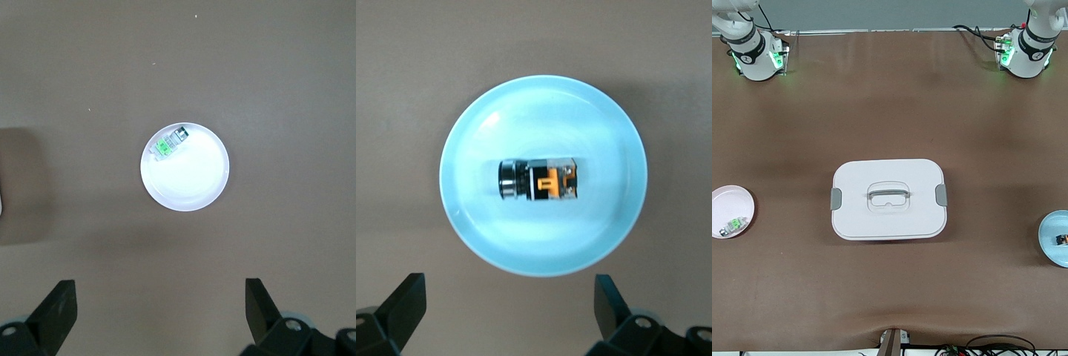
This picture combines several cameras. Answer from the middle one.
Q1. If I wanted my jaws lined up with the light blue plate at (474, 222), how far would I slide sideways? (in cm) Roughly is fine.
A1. left: 4

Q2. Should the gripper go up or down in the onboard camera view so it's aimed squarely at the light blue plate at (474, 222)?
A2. up

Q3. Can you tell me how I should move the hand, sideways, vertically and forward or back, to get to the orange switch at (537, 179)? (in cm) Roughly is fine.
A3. right: 2, up: 6 and forward: 8

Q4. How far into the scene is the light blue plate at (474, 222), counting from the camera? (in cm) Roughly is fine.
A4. 28

